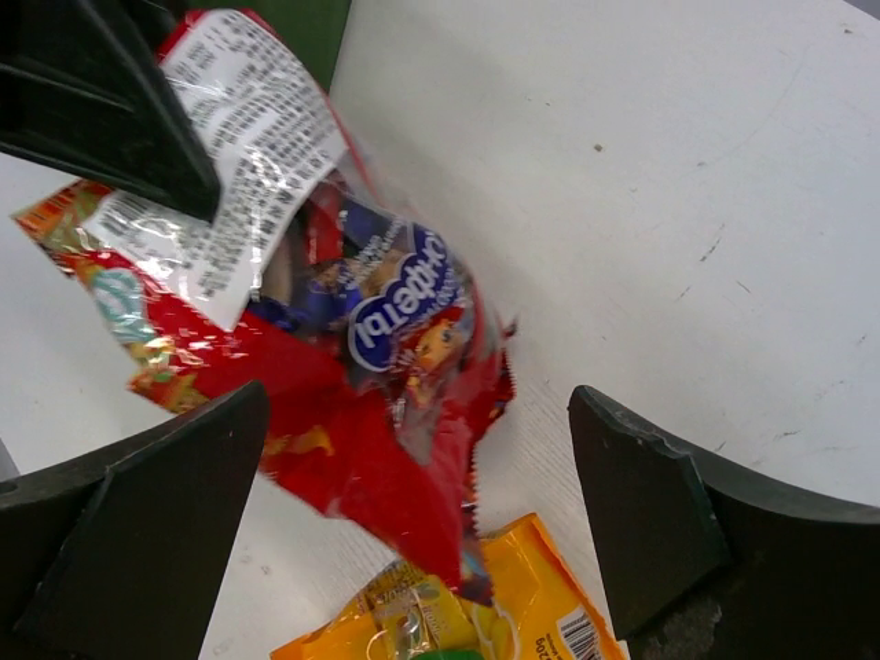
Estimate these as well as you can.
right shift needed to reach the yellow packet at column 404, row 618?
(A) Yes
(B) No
B
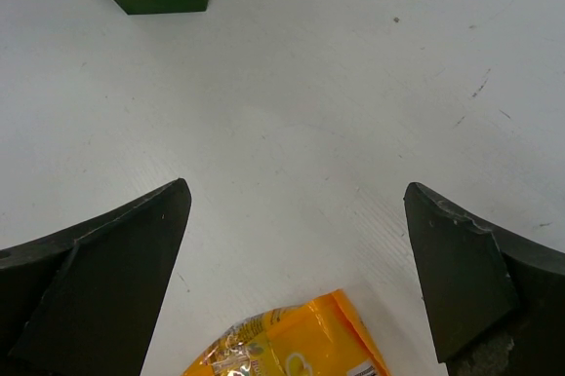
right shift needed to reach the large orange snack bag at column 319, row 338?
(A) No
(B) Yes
B
